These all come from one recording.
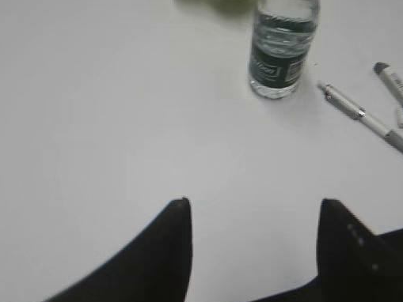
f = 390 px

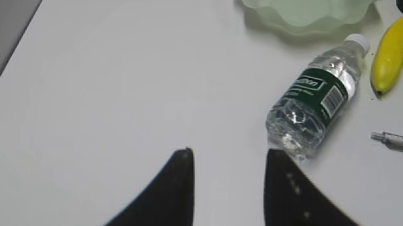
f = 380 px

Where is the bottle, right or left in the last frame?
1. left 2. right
2
